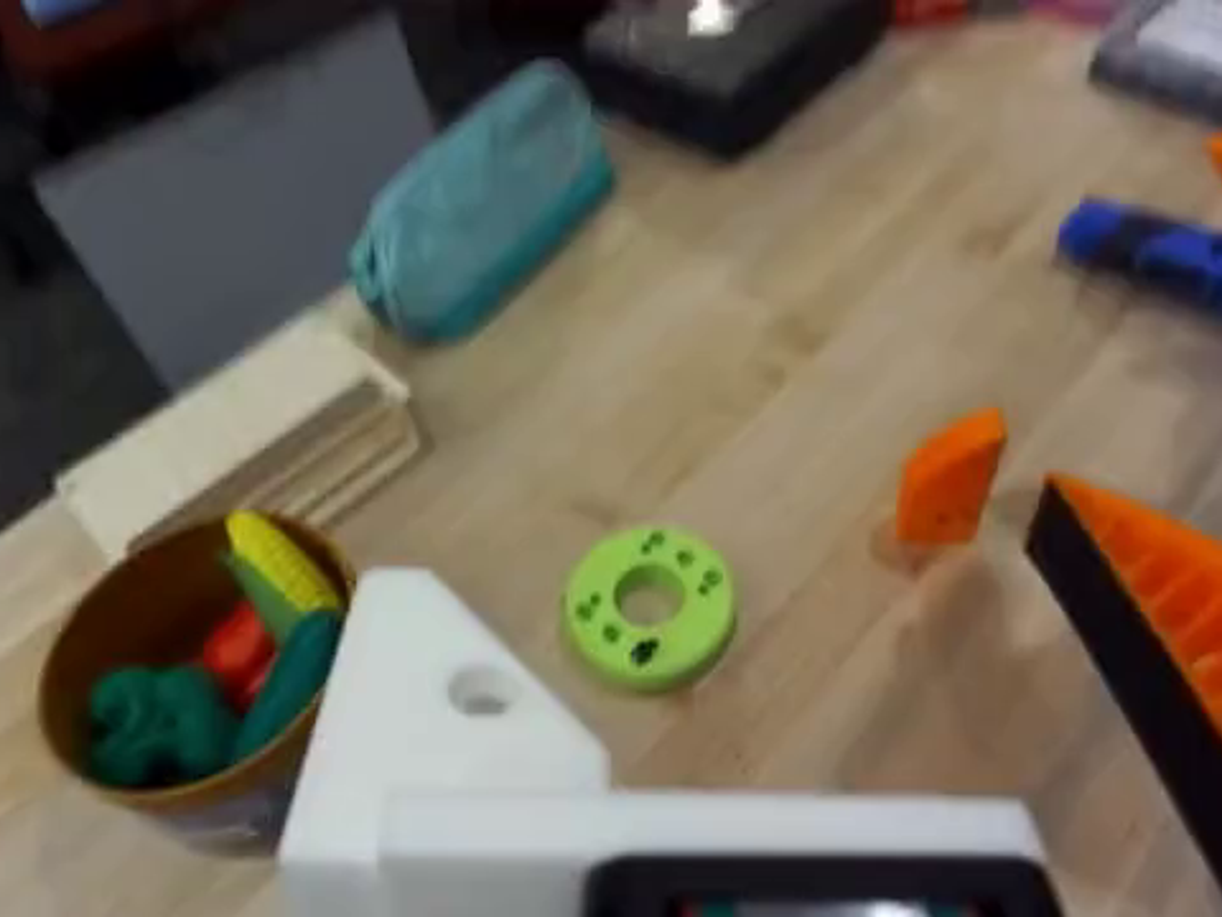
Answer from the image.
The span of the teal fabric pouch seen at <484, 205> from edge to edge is 0.113 m.
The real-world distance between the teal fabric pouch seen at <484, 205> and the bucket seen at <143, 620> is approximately 0.347 m.
